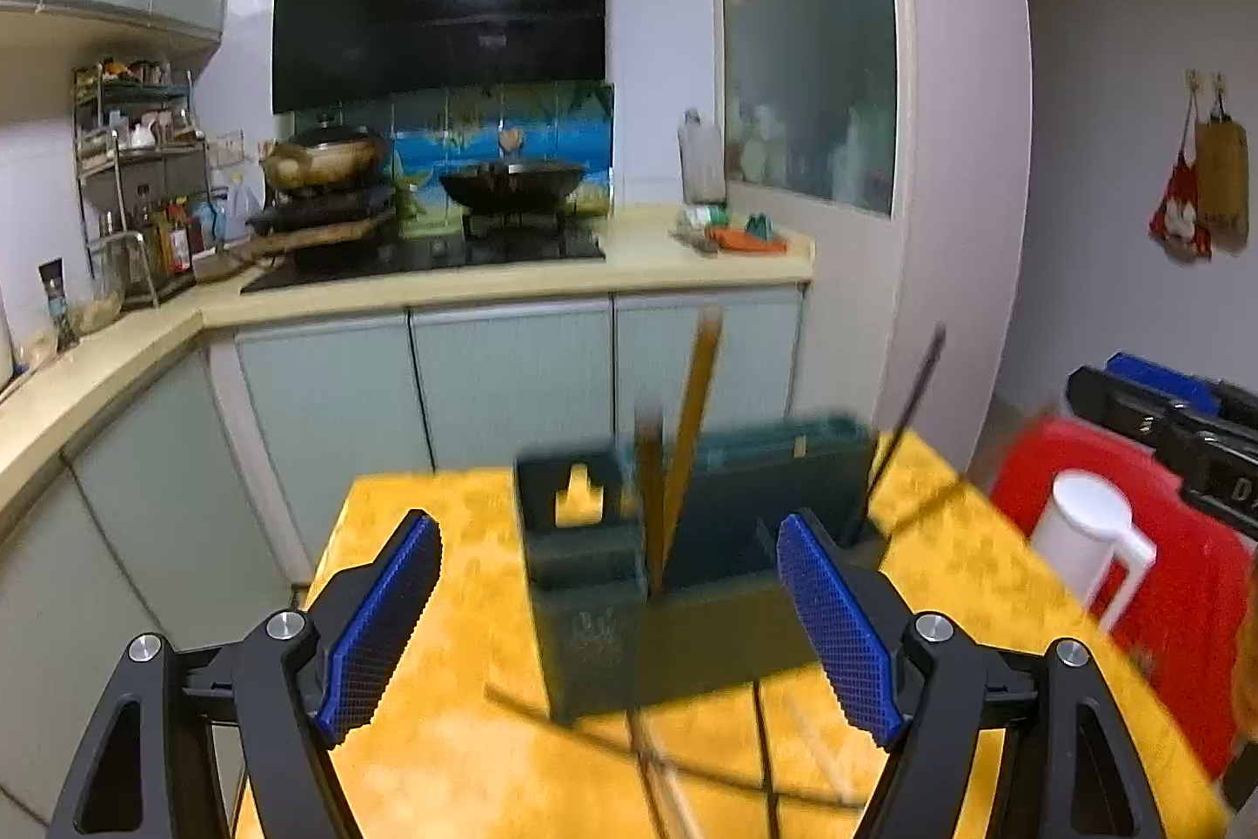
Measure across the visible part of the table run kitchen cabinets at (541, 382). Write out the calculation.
True size ≈ 35.2 cm
Edge pixels: (423, 392), (611, 377)
Size in the image = √((611 - 423)² + (392 - 377)²) = 189 px
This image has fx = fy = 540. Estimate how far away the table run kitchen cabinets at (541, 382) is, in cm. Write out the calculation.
Depth = focal length × true size / size in the image = 540 × 35.2 / 189 = 100.6 cm
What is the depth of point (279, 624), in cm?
7.0
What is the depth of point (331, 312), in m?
0.860
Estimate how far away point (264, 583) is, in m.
0.974
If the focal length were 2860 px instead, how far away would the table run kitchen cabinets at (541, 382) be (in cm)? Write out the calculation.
Depth = focal length × true size / size in the image = 2860 × 35.2 / 189 = 532.7 cm
